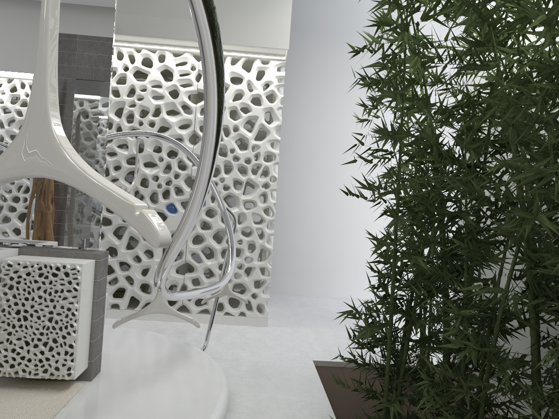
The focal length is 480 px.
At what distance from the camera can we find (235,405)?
3350 mm

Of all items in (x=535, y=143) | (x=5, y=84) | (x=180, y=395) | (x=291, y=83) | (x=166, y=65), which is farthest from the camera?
(x=291, y=83)

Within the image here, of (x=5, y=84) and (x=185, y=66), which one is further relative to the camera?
(x=185, y=66)

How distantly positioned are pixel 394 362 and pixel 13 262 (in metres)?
2.46

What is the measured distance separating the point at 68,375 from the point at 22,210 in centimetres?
115

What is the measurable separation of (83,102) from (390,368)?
2.68 m

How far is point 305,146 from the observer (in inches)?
313

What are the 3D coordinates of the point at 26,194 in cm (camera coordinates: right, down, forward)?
(-172, -10, 329)

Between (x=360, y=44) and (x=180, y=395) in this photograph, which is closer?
(x=180, y=395)

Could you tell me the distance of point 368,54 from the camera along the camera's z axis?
8.00 metres

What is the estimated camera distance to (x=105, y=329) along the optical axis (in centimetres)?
448

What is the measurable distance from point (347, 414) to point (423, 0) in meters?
2.72

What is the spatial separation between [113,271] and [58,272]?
12.0 ft

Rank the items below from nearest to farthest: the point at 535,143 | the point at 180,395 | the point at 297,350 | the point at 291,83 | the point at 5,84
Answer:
the point at 535,143 → the point at 180,395 → the point at 5,84 → the point at 297,350 → the point at 291,83

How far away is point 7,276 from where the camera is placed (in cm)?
291

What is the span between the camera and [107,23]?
3322mm

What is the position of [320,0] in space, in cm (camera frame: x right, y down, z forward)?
(67, -343, 795)

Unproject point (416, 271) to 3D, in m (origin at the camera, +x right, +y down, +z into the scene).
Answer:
(0.79, 0.36, 2.78)

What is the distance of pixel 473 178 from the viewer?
8.66 feet

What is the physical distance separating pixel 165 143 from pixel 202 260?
141 cm

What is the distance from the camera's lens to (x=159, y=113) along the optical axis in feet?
21.9

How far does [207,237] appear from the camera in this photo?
5.60 metres

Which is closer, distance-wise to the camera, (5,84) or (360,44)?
(5,84)
